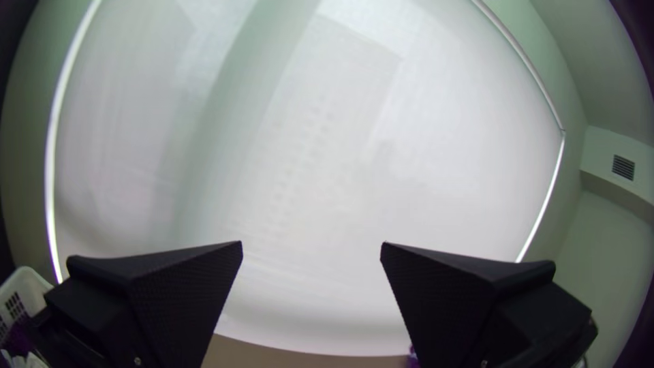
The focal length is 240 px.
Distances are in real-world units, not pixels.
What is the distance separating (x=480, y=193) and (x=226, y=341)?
878 millimetres

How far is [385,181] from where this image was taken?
0.533 metres

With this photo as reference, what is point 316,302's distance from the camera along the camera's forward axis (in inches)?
23.39

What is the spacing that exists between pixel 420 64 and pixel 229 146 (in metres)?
0.480

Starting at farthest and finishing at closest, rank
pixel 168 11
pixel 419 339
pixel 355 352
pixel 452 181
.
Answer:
pixel 355 352 → pixel 452 181 → pixel 168 11 → pixel 419 339

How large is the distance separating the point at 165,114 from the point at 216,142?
132mm

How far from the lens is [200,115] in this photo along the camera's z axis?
0.425 metres

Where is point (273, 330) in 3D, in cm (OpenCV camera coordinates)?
(-10.8, 41.7, 59.6)

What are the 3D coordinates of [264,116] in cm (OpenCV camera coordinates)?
(-9.2, -14.4, 45.0)

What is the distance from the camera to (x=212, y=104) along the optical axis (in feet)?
1.393

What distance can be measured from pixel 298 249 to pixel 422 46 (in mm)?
582

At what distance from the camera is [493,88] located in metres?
0.512

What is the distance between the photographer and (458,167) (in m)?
0.561

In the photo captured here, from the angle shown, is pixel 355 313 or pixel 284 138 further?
pixel 355 313

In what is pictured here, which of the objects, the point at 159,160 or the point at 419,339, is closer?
the point at 419,339

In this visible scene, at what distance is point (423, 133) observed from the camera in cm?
51.5

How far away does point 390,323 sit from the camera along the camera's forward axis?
684 millimetres

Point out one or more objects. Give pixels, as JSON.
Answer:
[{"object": "wall vent", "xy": [623, 167]}]
